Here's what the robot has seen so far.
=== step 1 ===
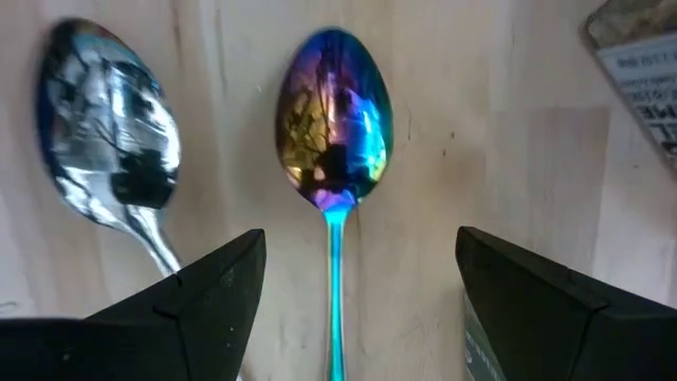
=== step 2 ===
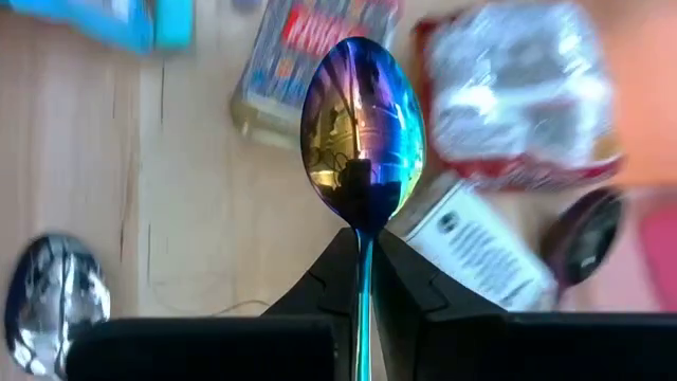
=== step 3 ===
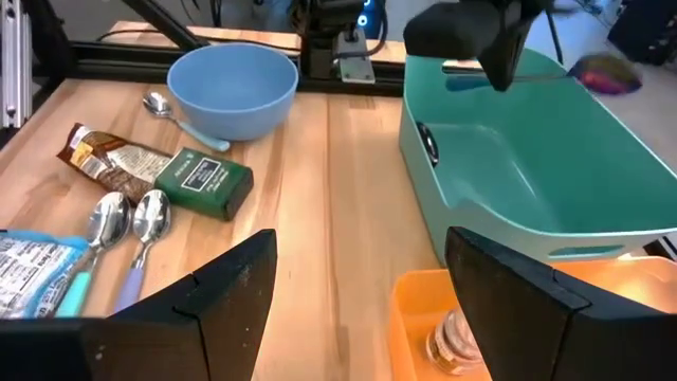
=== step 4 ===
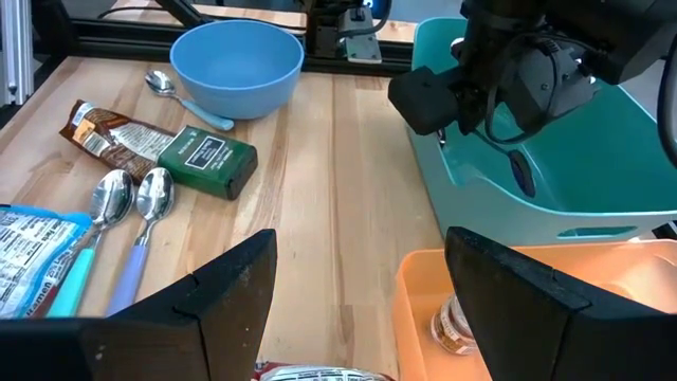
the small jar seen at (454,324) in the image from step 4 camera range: 251 millimeters
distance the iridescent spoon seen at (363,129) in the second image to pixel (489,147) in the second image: 125 millimeters
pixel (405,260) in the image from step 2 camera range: 80 millimeters
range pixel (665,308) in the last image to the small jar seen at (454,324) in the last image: 218 millimeters
